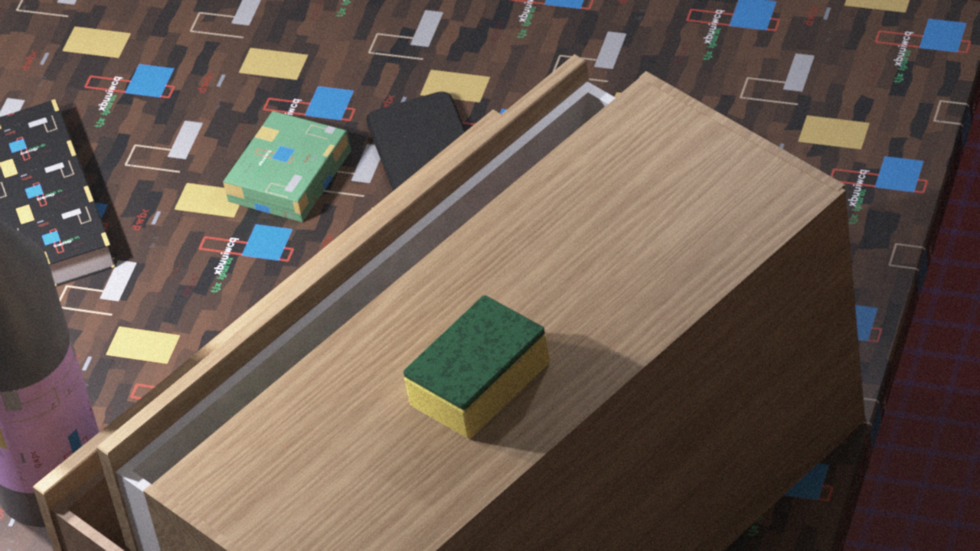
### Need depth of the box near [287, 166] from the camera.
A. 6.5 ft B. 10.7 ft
B

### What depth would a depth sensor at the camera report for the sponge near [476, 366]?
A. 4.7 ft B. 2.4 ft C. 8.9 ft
C

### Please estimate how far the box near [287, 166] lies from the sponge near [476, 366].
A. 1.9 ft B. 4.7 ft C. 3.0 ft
A

